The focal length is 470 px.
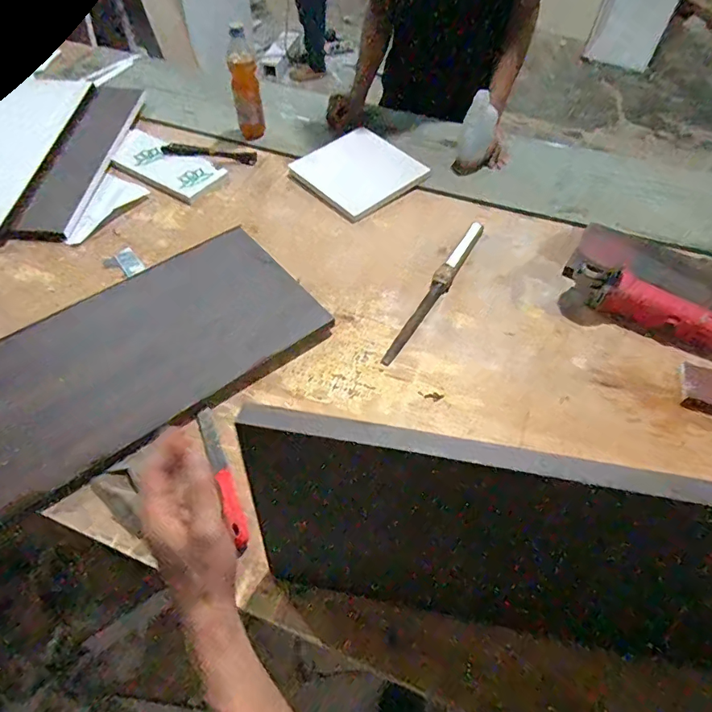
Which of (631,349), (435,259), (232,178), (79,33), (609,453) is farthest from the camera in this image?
(79,33)

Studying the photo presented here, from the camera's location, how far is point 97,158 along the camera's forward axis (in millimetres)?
1075

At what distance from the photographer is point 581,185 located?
43.00 inches

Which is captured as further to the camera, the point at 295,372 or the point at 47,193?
the point at 47,193

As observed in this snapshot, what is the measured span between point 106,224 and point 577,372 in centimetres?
95.3

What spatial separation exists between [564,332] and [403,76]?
0.821 meters

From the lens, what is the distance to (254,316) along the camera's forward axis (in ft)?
2.730

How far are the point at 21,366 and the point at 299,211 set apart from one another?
58.5 centimetres

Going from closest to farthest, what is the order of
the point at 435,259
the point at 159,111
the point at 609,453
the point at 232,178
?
the point at 609,453 → the point at 435,259 → the point at 232,178 → the point at 159,111

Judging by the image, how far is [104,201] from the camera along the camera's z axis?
3.297ft

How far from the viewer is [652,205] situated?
3.461ft

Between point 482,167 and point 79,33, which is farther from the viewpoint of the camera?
point 79,33

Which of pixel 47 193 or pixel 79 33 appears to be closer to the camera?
pixel 47 193

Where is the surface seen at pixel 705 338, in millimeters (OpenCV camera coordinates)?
(582, -29, 781)

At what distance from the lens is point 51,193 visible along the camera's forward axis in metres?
0.994

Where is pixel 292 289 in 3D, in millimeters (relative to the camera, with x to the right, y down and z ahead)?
(-114, -119, 844)

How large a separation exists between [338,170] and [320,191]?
0.217ft

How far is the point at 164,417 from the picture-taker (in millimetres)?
748

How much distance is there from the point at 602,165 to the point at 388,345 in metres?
0.673

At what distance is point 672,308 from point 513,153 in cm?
51.9

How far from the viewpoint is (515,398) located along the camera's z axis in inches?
29.41

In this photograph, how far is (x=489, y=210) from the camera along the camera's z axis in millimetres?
1002

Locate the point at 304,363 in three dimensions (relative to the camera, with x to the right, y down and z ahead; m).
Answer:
(-0.085, 0.013, 0.780)
